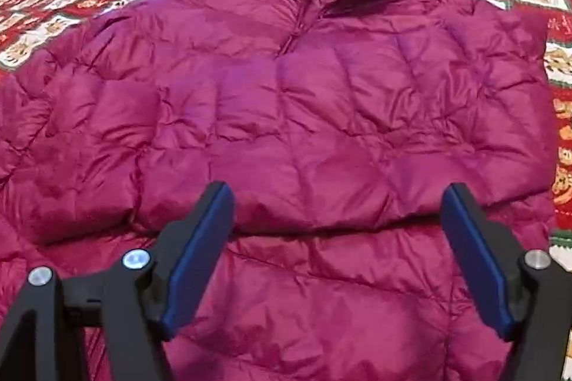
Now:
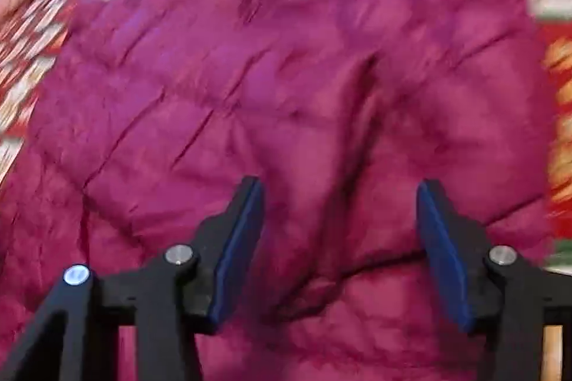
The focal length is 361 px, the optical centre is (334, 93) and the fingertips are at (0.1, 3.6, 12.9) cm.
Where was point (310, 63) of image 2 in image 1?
[375, 75]
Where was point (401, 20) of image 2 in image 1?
[449, 59]
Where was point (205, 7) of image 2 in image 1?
[261, 11]
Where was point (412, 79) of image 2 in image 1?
[457, 101]
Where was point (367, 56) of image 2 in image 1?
[422, 79]
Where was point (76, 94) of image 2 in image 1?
[117, 55]
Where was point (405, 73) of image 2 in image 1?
[452, 96]
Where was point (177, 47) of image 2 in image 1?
[234, 38]
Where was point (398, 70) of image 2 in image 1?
[447, 93]
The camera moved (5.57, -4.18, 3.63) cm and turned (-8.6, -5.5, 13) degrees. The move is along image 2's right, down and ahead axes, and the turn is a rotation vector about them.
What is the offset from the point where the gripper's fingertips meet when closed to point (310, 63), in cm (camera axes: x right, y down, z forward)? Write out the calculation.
In image 1: (375, 75)
Lens distortion: small
With the camera's turn undone = (375, 75) rotated by (8.6, 5.5, -13) degrees = (400, 6)
Parallax in x = 400 - 310 = 90 px
Pixels from centre = 400 - 334 = 66 px
Depth = (focal length × move right - pixels from centre × move ahead) / parallax = (361 × 5.57 - 66 × 3.63) / 90 = (2010.77 - 239.58) / 90 = 1771.19 / 90 = 19.7 cm
Right of the camera = (x - centre x) × depth / focal length = (310 - 334) × 19.7 / 361 = -1.3 cm
Down from the camera = (y - centre y) × depth / focal length = (63 - 93) × 19.7 / 361 = -1.6 cm
From the fingertips = (right, down, depth) - fingertips = (-1.3, -1.6, 19.7) - (0.1, 3.6, 12.9) = (-1.4, -5.2, 6.8) cm
If I closed now, would that point be between the fingertips? no
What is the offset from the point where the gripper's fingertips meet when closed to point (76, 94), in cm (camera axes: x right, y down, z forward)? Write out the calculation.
In image 1: (117, 55)
Lens distortion: too large to triangulate
Depth ≈ 23.5 cm
Right of the camera ≈ -20.7 cm
Down from the camera ≈ 0.0 cm
From the fingertips = (right, down, depth) - fingertips = (-20.7, 0.0, 23.5) - (0.1, 3.6, 12.9) = (-20.8, -3.6, 10.6) cm
If I closed now, would that point be between the fingertips? no
